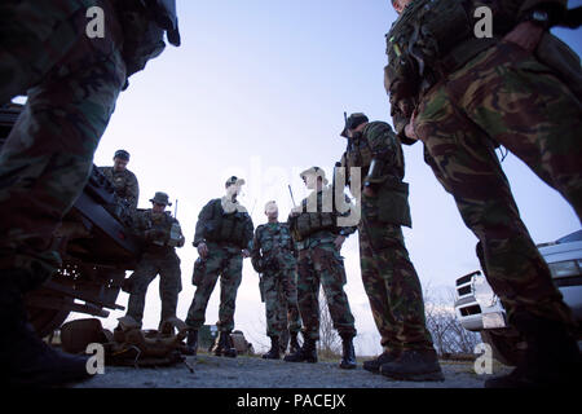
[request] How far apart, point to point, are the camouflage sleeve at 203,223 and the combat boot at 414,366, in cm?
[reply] Around 267.7 cm.
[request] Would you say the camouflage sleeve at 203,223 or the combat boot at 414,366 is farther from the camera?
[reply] The camouflage sleeve.
